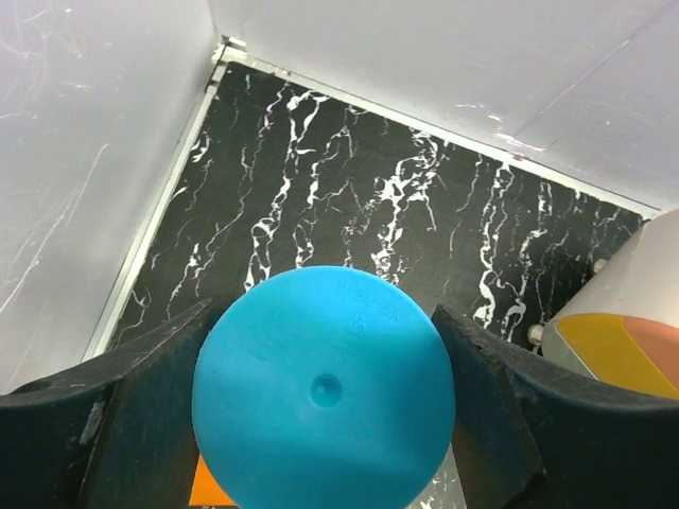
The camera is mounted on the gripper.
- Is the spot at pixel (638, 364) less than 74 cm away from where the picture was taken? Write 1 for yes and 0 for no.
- 1
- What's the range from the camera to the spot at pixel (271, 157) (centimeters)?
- Around 49.7 cm.
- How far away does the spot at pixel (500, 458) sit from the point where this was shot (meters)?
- Around 0.088 m.
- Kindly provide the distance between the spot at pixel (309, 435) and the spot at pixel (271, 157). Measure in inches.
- Around 16.7 in.
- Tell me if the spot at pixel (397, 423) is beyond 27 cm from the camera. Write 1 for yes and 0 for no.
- 0
